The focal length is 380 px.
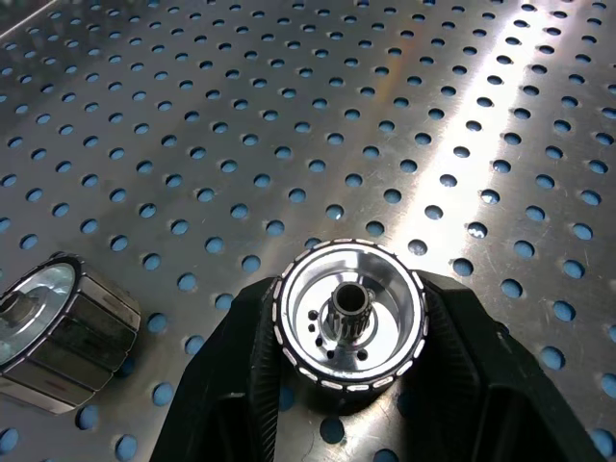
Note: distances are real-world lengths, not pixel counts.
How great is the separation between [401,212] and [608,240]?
67 mm

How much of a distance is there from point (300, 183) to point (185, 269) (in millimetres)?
51

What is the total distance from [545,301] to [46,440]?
14.8 cm

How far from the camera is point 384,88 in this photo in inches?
6.53

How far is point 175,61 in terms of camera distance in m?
0.185

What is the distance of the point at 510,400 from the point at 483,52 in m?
0.166

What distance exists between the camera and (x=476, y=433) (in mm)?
69

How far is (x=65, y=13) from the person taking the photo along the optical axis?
0.694ft

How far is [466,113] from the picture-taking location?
0.154 m

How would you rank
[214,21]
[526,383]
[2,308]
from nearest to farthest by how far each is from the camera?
[526,383] → [2,308] → [214,21]

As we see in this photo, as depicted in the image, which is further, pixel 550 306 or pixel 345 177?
pixel 345 177

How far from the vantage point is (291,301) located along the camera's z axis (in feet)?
0.321

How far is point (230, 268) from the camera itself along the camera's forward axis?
0.410 feet

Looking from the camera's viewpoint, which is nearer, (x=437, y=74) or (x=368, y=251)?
(x=368, y=251)

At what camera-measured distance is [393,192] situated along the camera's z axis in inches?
5.39

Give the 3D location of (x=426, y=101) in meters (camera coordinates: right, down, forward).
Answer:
(0.050, -0.056, 0.159)

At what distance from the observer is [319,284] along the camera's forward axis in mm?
103

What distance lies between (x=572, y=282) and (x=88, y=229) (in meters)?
0.165

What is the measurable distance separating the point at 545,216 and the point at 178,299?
0.124 m

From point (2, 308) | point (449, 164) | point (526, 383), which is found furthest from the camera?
point (449, 164)

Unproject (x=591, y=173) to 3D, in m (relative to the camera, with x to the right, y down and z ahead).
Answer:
(0.103, -0.022, 0.136)

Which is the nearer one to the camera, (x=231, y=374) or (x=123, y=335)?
(x=231, y=374)

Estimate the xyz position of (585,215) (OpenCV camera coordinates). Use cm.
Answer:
(9.4, -0.6, 12.7)
